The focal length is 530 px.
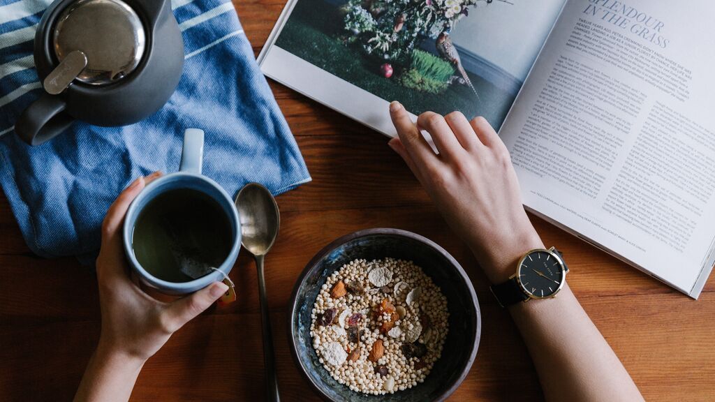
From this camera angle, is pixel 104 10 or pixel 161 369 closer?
pixel 104 10

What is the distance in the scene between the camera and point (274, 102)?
72cm

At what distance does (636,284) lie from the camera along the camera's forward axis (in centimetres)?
75

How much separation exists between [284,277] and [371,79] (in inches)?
11.7

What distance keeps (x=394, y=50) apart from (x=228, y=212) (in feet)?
1.09

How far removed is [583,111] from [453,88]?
7.0 inches

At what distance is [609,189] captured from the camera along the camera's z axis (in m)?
0.73

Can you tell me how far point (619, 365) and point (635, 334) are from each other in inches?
3.0

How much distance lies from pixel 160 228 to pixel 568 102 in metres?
0.55

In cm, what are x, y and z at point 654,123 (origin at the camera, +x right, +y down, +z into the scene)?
(40, -11, 73)

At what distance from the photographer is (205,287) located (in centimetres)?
57

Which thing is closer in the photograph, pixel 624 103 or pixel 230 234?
pixel 230 234

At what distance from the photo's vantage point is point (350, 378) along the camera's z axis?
667 mm

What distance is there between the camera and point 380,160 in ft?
2.47

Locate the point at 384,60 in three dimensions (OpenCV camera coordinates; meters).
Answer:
(0.04, -0.20, 0.74)

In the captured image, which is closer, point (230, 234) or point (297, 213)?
point (230, 234)

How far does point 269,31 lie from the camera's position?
2.47ft

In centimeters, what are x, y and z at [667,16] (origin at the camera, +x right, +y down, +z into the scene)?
(42, -25, 73)

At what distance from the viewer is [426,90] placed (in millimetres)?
745

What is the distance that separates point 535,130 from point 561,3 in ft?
0.59

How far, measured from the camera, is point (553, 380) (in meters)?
0.68
